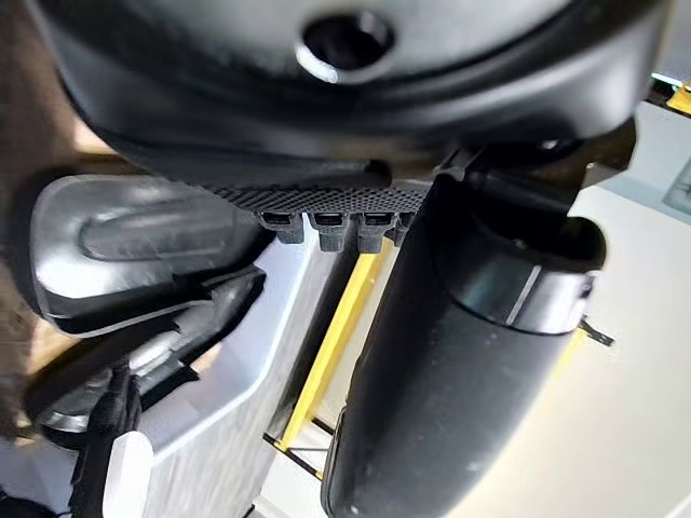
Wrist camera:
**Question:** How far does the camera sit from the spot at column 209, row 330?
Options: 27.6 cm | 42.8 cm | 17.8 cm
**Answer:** 42.8 cm

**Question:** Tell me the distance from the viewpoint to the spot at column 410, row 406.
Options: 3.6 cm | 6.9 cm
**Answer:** 6.9 cm

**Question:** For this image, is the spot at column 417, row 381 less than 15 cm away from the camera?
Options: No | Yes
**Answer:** Yes

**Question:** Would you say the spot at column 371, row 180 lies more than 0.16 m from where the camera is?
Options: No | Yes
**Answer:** No

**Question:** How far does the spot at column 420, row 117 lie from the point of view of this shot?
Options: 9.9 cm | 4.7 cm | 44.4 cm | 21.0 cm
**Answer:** 4.7 cm

